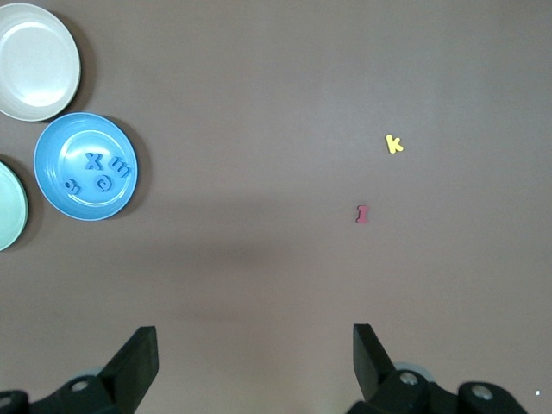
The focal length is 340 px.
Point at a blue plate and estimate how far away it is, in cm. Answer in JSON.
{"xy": [84, 157], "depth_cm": 62.2}
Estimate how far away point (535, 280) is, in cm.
60.3
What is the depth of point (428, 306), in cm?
62.5
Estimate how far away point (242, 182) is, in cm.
61.4
